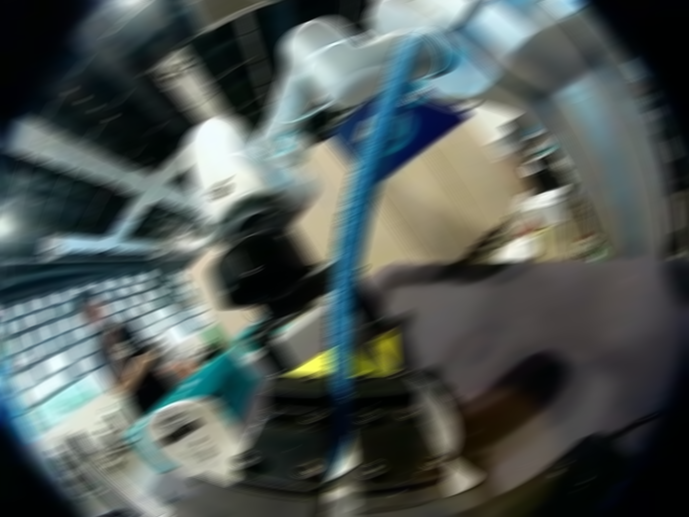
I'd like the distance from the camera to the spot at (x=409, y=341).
13.2 in
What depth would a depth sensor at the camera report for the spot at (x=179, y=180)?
177.6 in
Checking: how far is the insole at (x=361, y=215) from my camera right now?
2.8 in
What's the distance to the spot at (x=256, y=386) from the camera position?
23.0 in
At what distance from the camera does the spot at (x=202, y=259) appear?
87.9 in
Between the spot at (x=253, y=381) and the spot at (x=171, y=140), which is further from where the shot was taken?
The spot at (x=171, y=140)
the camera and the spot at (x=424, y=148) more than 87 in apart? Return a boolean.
False
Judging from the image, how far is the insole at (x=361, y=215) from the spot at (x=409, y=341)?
12.4 in
